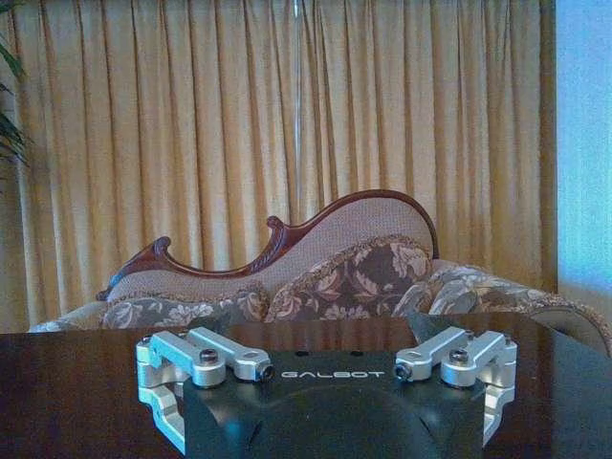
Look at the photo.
point [26, 338] camera depth - 0.66 metres
point [500, 40] distance from point [26, 338] - 2.78 metres
d(point [316, 155], point [81, 299]) - 1.75 metres
point [51, 74] depth - 2.27 metres
lens-to-point [500, 40] distance - 2.33 metres
range to point [260, 36] - 2.29 metres
